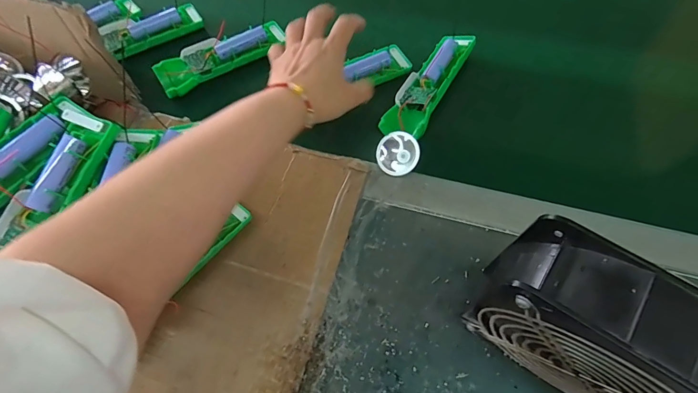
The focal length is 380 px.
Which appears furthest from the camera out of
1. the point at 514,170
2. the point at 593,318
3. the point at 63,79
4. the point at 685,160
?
the point at 514,170

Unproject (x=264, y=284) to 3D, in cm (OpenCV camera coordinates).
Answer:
(-7.8, 8.1, 35.1)

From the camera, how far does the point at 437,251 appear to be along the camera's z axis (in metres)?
0.36

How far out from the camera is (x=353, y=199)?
38.1 centimetres

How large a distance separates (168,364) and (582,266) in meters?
0.32

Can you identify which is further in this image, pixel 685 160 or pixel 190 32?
pixel 685 160

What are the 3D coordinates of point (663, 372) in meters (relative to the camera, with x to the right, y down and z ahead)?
(0.148, 0.083, 0.179)

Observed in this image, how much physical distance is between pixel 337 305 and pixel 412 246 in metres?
0.09

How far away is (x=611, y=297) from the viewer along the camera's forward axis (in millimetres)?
200

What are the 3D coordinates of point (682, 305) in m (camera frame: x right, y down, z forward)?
(0.166, 0.054, 0.190)

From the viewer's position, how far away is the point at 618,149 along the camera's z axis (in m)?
0.67

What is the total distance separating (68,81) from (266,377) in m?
0.33

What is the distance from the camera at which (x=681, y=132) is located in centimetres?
60.6

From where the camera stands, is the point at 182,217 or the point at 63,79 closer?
the point at 182,217

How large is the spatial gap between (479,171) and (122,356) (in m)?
0.80

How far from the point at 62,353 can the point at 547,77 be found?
0.85 metres

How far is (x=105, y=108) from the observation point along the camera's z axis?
0.44 metres

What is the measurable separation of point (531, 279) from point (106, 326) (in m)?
0.22

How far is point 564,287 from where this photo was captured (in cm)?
21.4

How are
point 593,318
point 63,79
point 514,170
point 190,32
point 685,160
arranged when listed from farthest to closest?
point 514,170, point 685,160, point 190,32, point 63,79, point 593,318

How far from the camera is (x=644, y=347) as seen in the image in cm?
18.4

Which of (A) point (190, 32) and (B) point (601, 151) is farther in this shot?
(B) point (601, 151)

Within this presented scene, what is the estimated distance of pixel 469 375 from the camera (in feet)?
1.03
